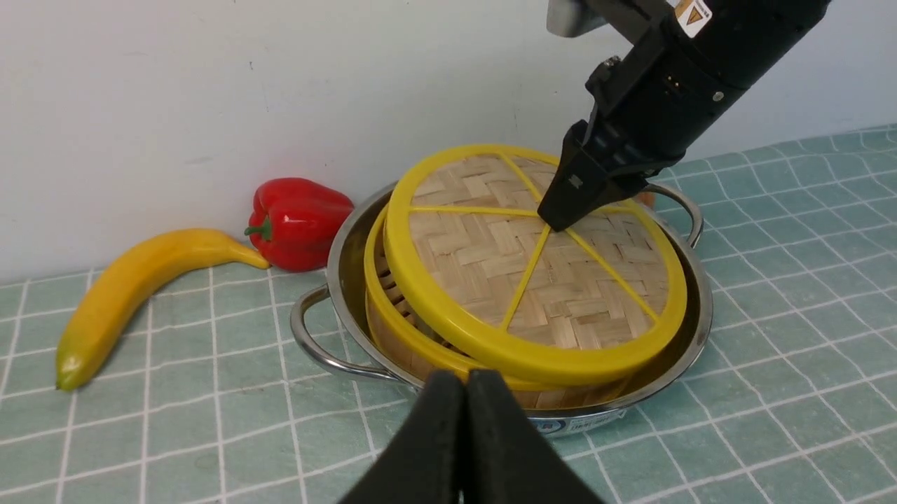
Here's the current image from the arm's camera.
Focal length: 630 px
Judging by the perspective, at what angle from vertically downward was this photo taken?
50°.
